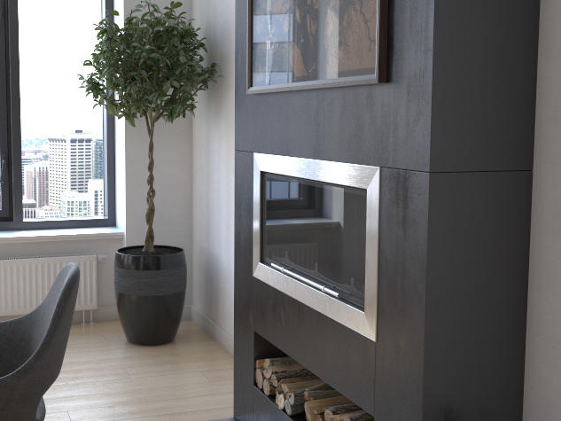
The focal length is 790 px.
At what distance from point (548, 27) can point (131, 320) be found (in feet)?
10.3

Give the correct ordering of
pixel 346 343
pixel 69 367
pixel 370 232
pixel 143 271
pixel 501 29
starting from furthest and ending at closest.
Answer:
pixel 143 271 > pixel 69 367 > pixel 346 343 > pixel 370 232 > pixel 501 29

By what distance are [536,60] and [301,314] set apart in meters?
1.19

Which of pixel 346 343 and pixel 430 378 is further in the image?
pixel 346 343

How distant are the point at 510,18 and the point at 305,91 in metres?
0.82

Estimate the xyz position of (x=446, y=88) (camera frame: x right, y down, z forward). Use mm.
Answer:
(419, -311, 2030)

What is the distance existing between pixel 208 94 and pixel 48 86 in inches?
47.4

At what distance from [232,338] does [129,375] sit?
26.2 inches

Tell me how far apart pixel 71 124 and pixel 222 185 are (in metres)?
1.37

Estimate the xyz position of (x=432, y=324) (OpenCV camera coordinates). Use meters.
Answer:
(0.40, 0.30, 2.09)

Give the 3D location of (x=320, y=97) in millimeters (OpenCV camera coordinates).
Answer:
(130, -375, 2607)

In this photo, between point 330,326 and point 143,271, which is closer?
point 330,326

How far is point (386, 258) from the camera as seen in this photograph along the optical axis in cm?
225

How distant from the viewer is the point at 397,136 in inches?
85.5

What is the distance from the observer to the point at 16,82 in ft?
16.4

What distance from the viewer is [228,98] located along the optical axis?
4.45 m

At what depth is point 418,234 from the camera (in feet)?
6.87

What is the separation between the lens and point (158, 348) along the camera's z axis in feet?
15.0

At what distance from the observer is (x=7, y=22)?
502 centimetres

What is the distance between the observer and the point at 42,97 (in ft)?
17.0

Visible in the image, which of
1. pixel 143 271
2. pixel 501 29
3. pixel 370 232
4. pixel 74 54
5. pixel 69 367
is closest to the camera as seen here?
pixel 501 29

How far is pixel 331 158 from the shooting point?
8.35 ft
